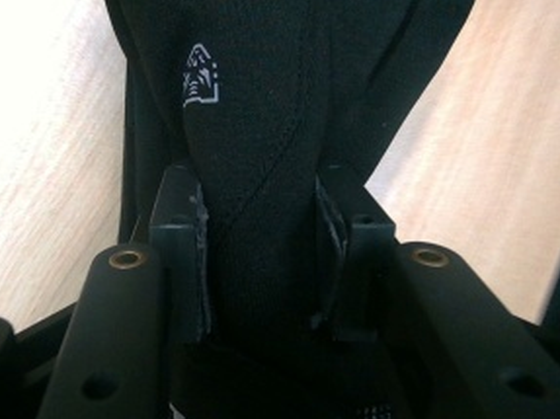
Distance between the spot at pixel column 166, row 100 and the spot at pixel column 385, row 45 please
Measure in cm. Tell me briefly.
~5.1cm
Distance between the black glove at pixel column 272, row 114 and the spot at pixel column 223, row 324 please
Measure in cm. Tell me briefly.
~4.7cm
Distance between the spot at pixel column 211, row 266 and the spot at pixel column 291, row 53 please
Measure in cm. Tell me briefly.
~4.8cm
Distance between the spot at pixel column 194, row 193 and the spot at pixel column 106, row 188 please
Measure in cm. Tell me briefly.
~5.8cm
Would the spot at pixel column 385, row 45 be more than 20cm from the camera in this shot?
No
How far is the spot at pixel column 194, row 193 from where the picture was taken (cm)? Tell me briefly.
Roughly 8.4cm.
whats closer to the camera the spot at pixel column 223, row 324 or the spot at pixel column 106, row 188
Tell me briefly.
Should be the spot at pixel column 223, row 324.
Estimate the camera's range to the black glove at pixel column 272, row 114. Measure in cm. Tell me briefly.
It's roughly 8.8cm from the lens.
